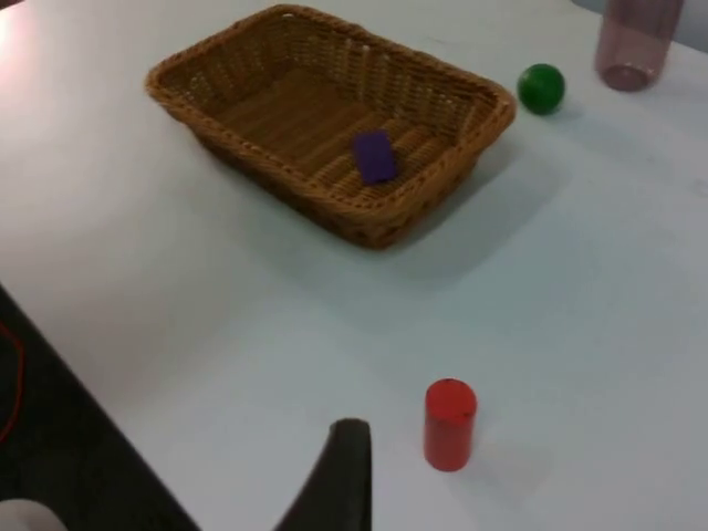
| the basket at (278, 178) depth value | 51.3 cm |
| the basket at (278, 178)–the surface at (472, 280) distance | 16.7 cm |
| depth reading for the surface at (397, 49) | 61.6 cm |
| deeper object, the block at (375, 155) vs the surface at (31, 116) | the surface at (31, 116) |
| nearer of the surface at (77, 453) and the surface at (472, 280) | the surface at (472, 280) |
